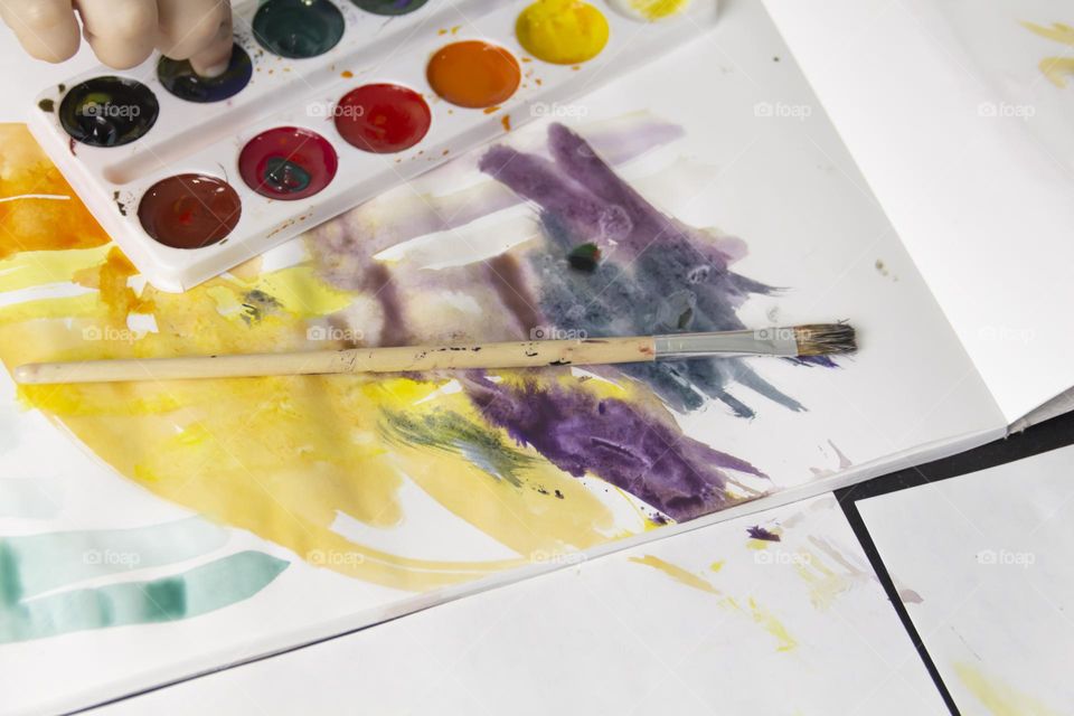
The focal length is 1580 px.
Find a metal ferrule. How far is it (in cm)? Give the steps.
Location: (727, 344)
Edges: (653, 347), (797, 340)
Apparent size = sqrt((797 - 653)^2 + (347 - 340)^2) = 144 px
Real size ≈ 3.3 cm
Depth = focal length * real size / apparent size = 1580 * 3.3 / 144 = 36.2 cm
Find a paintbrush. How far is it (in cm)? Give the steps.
Location: (458, 357)
Edges: (15, 377), (854, 337)
Apparent size = sqrt((854 - 15)^2 + (377 - 337)^2) = 840 px
Real size ≈ 19.2 cm
Depth = focal length * real size / apparent size = 1580 * 19.2 / 840 = 36.1 cm
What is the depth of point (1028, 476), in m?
0.362
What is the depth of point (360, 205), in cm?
38.3
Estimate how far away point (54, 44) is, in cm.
33.8
